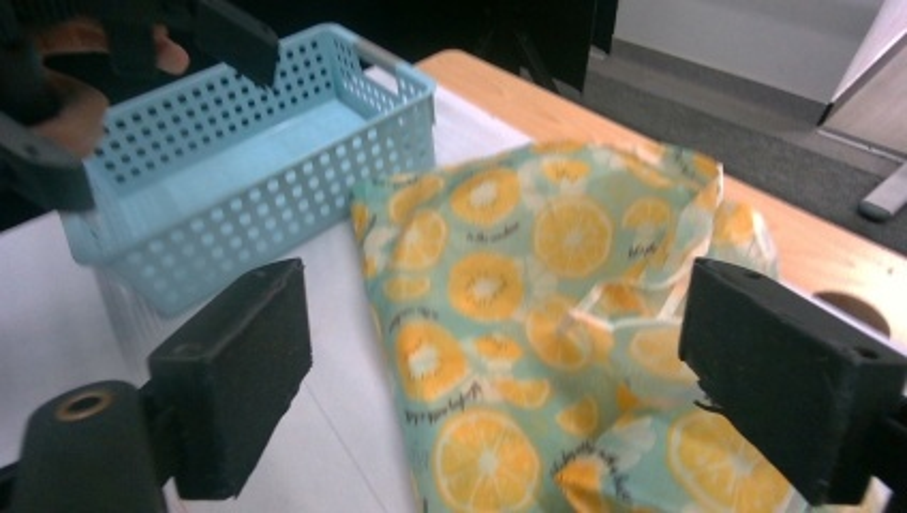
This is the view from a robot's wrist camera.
[request] Does the basket at <225, 165> measure over 15 cm across? Answer in JSON.
[reply] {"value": true}
[request] If the basket at <225, 165> is your reference, is the fruit-print bag at <533, 244> up or down in this image? Answer in JSON.
[reply] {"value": "down"}
[request] Camera-relative depth: does the basket at <225, 165> move closer or farther to get to the fruit-print bag at <533, 244>? Answer in JSON.
[reply] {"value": "closer"}
[request] Compared with the basket at <225, 165>, which side is the fruit-print bag at <533, 244> on in the image, left or right? Answer in JSON.
[reply] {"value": "right"}
